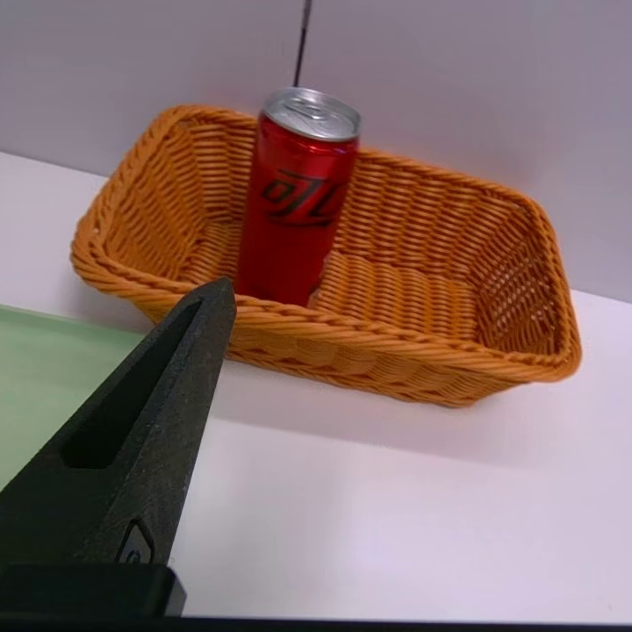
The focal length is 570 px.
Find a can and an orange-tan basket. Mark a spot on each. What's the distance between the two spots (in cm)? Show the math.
Can: pixel (308, 130), depth ≈ 28.8 cm
Orange-tan basket: pixel (428, 235), depth ≈ 46.3 cm
Gap across the image ≈ 7.5 cm
Depth gap = 46.3 - 28.8 = 17.5 cm
Total distance = √(gap across the image² + depth gap²) = √(7.5² + 17.5²) = 19.0 cm
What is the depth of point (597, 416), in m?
0.432
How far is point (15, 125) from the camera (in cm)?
43.7
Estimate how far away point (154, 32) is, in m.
0.384
